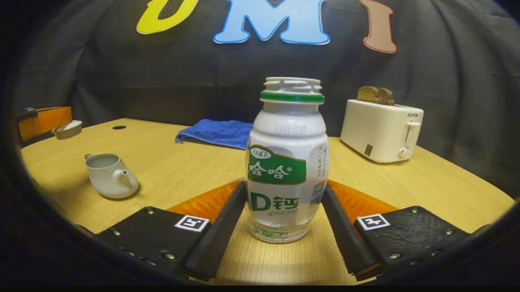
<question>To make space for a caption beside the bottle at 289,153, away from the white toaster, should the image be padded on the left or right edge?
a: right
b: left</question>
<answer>b: left</answer>
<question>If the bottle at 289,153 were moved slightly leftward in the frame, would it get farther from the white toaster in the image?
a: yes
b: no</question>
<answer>a: yes</answer>
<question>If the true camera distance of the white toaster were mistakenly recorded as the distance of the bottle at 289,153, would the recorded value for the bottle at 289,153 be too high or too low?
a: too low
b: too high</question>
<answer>b: too high</answer>
